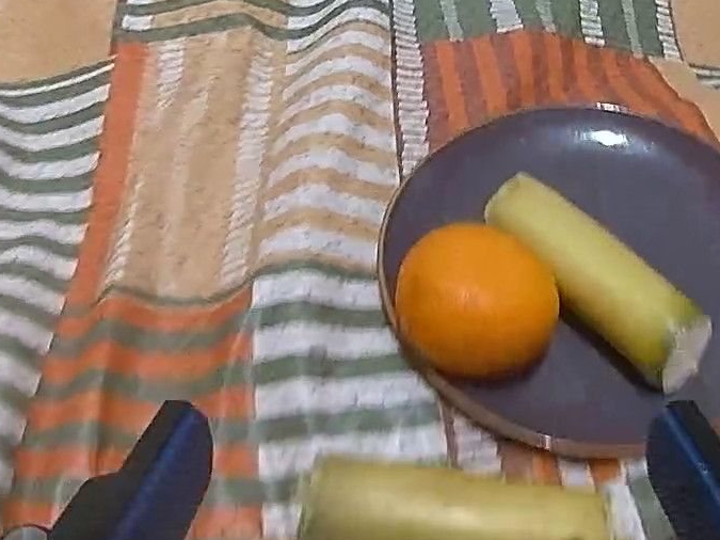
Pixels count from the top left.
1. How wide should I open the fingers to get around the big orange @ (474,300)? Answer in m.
Maybe 0.062 m.
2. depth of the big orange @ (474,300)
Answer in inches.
Around 9.2 in.
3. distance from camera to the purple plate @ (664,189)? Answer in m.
Depth: 0.321 m.
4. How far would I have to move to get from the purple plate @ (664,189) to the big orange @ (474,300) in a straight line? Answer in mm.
Straight line: 143 mm.
